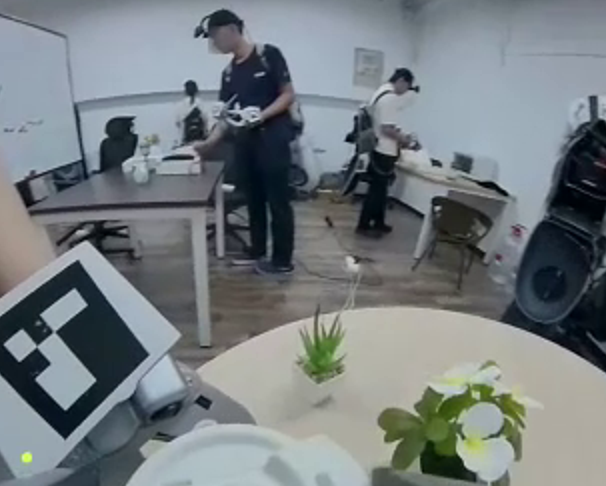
Q: At what distance from the camera does the spot at (129,431) appear? Report lengths in metres. A rough figure will do.
A: 0.1 m.
Q: Tell me which of the spot at (69,233) and the spot at (195,333) is more distant from the lens.
A: The spot at (69,233).
Q: Please report how much more distance separates the camera from the spot at (233,193) than from the spot at (307,457). Report lengths in metres. A rough figure will do.
A: 2.3 m.
Q: closest to cam between the spot at (467,431) and the spot at (477,235)?
A: The spot at (467,431).
Q: How far is the spot at (467,431) away from the spot at (129,431)? Report lengths in metres. A rough figure will do.
A: 0.2 m.
Q: Estimate the real-world distance between the spot at (195,333) and the spot at (233,193). Report lengths in metres. A rough figure will do.
A: 1.3 m.
